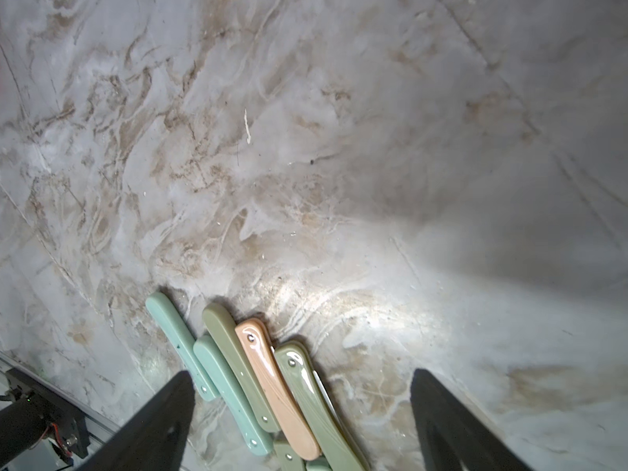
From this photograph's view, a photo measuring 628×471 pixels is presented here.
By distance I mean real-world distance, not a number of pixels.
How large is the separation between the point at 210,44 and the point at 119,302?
0.233 m

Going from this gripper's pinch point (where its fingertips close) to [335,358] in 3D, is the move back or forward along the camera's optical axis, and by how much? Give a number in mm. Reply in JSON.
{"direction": "forward", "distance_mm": 77}

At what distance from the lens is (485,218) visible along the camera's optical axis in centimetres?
12.4

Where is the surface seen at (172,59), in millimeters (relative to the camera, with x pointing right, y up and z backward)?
(-93, 108, -169)

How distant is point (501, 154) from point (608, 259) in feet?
0.184

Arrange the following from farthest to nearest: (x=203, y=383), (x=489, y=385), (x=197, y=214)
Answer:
1. (x=203, y=383)
2. (x=197, y=214)
3. (x=489, y=385)

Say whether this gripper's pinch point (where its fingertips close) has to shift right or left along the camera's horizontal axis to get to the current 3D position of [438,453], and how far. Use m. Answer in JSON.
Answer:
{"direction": "right", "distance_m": 0.041}

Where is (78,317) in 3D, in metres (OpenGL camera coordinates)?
(-0.269, -0.087, -0.291)

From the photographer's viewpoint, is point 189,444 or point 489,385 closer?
point 489,385

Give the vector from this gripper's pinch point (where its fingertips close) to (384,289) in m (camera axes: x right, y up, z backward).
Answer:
(0.042, 0.022, -0.053)

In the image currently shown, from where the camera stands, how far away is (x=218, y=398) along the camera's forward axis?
229 millimetres

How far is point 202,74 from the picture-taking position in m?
0.163

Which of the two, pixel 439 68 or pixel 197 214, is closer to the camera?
pixel 439 68

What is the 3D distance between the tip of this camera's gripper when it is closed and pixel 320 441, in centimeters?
11.5

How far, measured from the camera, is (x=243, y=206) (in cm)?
17.2

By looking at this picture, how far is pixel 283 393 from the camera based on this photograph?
0.184 meters

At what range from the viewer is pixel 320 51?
134 mm

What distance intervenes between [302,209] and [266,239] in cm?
3.3

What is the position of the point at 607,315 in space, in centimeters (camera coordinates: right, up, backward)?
(12.1, -3.1, -11.5)

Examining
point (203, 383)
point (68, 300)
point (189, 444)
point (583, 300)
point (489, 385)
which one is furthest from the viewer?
point (68, 300)

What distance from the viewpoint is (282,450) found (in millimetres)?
201

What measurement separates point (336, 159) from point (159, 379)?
0.260 m

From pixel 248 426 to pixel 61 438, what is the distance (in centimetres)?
36.1

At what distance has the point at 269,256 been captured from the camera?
17.3 centimetres

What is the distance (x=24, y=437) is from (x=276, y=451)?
39.9cm

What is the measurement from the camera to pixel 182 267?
20.8 centimetres

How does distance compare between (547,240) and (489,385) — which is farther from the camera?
(489,385)
